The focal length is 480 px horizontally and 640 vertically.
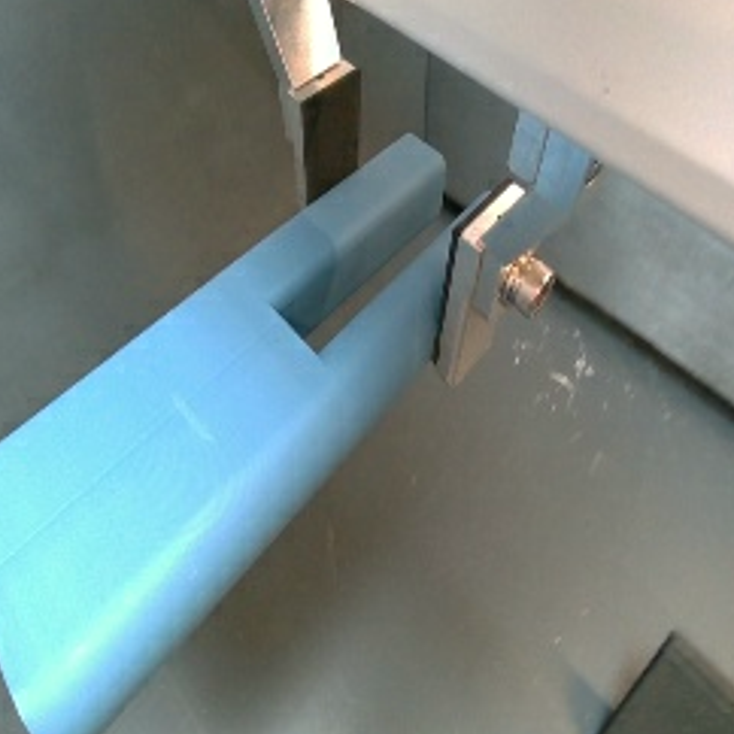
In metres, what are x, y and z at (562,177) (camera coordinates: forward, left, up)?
(0.102, -0.042, 0.030)

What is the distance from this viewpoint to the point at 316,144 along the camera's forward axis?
148 mm

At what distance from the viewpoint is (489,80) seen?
72mm

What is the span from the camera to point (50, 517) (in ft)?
0.298

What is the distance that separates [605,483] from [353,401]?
0.166 metres

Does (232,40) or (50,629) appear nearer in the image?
(50,629)

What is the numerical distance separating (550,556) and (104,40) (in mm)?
267

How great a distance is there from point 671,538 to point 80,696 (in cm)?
23.5

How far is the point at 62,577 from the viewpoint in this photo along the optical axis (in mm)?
85

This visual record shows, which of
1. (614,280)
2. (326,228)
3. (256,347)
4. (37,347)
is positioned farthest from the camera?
(614,280)

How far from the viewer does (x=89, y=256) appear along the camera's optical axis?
0.212 m

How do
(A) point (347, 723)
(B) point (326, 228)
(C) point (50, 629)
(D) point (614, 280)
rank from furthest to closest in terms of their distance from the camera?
(D) point (614, 280), (A) point (347, 723), (B) point (326, 228), (C) point (50, 629)

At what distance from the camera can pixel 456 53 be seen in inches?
2.91

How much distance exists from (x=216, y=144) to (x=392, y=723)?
21.7 cm

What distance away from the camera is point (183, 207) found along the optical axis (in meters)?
0.235

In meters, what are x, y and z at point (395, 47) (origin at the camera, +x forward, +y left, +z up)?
(0.305, -0.018, 0.154)

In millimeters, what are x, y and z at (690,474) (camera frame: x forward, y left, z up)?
(233, -159, -40)

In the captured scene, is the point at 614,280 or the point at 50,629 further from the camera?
the point at 614,280

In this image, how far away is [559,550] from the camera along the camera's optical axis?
0.214m

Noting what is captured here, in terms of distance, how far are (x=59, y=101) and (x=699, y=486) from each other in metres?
0.324

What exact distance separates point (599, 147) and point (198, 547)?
0.284 feet

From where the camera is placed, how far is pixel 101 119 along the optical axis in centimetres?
21.4
